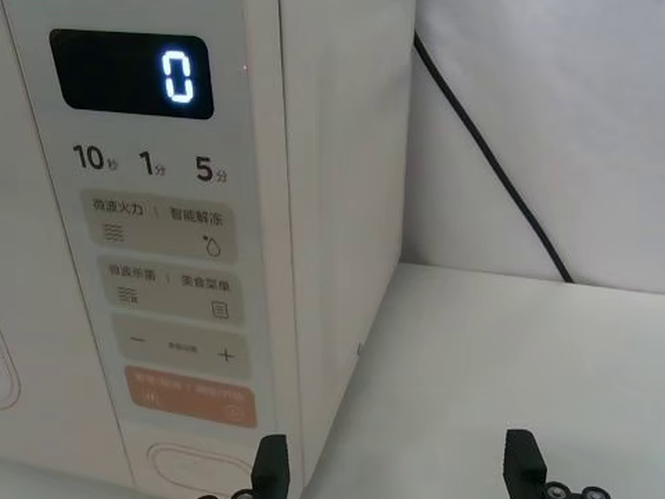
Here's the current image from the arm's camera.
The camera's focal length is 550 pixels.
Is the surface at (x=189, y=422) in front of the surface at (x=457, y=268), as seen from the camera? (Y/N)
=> Y
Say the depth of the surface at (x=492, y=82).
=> around 42.5 centimetres
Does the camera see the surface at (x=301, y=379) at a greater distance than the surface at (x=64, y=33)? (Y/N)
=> Y
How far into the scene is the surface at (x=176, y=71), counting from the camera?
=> around 16.8 centimetres
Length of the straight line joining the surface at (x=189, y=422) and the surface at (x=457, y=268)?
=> around 33.4 centimetres
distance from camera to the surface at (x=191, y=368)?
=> around 22.4 centimetres
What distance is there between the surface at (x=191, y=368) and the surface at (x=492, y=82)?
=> around 32.5 centimetres
